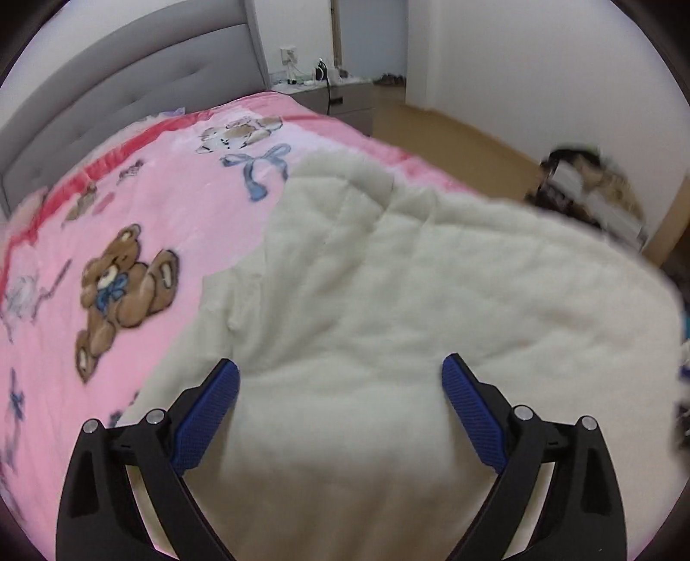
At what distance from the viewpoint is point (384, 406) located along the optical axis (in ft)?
0.33

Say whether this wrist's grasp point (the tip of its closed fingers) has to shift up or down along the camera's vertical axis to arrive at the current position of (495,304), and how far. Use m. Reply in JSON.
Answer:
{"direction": "up", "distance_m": 0.028}

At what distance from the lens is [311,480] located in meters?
0.09

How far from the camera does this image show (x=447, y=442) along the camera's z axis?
3.53 inches

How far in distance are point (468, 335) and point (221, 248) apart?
22.8 cm

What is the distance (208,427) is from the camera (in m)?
0.08

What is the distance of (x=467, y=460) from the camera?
3.30 inches

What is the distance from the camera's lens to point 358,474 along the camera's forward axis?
0.09 metres

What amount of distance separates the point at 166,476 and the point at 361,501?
0.246ft

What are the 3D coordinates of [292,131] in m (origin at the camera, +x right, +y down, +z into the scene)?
(-0.100, -0.315, 0.447)

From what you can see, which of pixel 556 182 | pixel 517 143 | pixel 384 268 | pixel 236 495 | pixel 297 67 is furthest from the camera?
pixel 517 143

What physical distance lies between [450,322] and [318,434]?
8.1cm

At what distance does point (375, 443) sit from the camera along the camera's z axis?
0.299 feet

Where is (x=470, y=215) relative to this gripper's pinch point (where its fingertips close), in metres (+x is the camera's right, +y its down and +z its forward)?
(0.082, -0.083, 0.021)

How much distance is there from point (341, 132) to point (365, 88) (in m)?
0.92

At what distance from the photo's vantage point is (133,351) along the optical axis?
0.17 meters

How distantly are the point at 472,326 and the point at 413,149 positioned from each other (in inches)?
61.58

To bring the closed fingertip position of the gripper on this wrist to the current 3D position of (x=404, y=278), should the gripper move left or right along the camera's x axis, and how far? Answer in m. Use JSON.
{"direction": "right", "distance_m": 0.032}

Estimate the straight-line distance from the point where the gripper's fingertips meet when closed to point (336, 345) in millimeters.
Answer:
18

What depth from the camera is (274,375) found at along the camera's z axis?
0.356ft

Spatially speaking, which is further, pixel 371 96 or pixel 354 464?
pixel 371 96

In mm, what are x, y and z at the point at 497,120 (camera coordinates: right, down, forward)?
(1090, -1214, 1348)

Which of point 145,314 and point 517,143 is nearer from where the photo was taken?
point 145,314

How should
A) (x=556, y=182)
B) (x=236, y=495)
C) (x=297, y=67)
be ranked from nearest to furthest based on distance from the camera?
1. (x=236, y=495)
2. (x=556, y=182)
3. (x=297, y=67)

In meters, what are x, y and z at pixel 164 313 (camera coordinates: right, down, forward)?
(-0.158, 0.020, 0.197)

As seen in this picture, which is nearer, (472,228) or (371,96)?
(472,228)
